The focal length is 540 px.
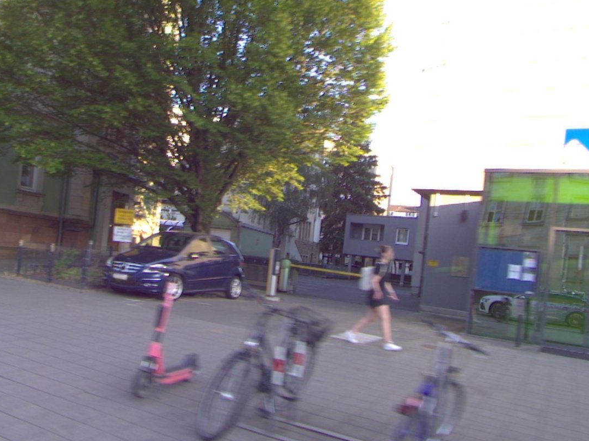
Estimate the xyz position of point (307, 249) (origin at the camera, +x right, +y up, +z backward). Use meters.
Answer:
(1.33, -3.27, -62.36)

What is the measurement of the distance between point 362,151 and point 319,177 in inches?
1144

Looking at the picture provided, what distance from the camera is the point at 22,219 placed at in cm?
1937

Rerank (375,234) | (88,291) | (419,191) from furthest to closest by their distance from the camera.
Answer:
(375,234)
(419,191)
(88,291)

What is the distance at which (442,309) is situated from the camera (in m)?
18.3

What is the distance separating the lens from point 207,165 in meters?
15.8

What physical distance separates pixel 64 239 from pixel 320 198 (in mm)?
32415

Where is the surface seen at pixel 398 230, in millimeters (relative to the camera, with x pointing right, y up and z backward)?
(9596, -981, -52786)

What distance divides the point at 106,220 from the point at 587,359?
17991mm

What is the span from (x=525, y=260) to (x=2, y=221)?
54.4 ft

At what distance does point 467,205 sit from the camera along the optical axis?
18331 millimetres

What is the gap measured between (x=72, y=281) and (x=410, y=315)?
33.5 feet

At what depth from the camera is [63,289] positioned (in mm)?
11918

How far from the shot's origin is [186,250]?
1237 cm

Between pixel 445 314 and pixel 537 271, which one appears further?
pixel 445 314

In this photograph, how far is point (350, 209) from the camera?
6488 cm

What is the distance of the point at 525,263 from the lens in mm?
12757

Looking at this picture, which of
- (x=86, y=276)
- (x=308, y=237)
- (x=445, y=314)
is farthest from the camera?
(x=308, y=237)

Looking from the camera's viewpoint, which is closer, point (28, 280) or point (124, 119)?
point (28, 280)

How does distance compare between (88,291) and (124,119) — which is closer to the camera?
(88,291)

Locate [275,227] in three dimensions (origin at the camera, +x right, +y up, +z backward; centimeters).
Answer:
(-176, -66, -4929)

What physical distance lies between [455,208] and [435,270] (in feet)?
6.62

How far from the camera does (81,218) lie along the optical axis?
21.7 m
